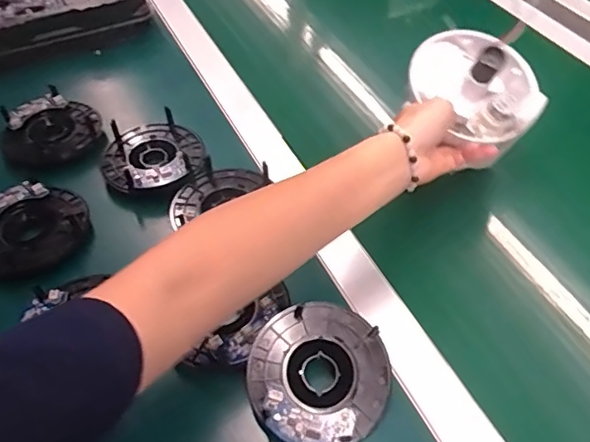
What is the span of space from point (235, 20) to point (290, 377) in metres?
1.29

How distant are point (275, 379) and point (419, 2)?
893mm

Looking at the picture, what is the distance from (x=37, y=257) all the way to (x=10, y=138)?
0.16 meters

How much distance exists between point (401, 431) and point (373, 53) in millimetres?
964

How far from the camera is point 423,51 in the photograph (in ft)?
1.66

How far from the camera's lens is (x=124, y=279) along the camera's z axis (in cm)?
31.8

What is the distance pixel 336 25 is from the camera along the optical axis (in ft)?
4.08

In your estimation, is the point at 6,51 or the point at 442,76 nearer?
the point at 442,76

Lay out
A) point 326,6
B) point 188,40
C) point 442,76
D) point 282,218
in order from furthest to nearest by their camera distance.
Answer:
point 326,6, point 188,40, point 442,76, point 282,218

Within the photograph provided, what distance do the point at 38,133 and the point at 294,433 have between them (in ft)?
1.38

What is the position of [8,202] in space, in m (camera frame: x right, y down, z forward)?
(-0.266, -0.017, 0.501)

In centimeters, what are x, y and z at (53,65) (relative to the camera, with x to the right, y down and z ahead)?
(-30.4, -19.5, 68.1)

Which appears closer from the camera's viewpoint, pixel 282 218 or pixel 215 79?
pixel 282 218

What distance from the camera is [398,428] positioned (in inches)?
14.99

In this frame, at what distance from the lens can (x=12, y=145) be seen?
1.839 ft

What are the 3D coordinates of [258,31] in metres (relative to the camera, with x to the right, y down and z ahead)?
(-0.104, -0.534, 1.522)

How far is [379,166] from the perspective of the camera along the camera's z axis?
40.2cm

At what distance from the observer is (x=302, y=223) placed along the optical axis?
37.7cm

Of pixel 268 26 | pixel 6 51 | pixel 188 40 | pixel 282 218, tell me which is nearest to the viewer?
pixel 282 218

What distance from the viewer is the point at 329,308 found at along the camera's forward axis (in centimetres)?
41.4

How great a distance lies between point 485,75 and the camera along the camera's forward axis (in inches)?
18.52

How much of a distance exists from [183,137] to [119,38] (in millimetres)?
235

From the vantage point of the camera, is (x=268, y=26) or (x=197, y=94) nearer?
(x=197, y=94)
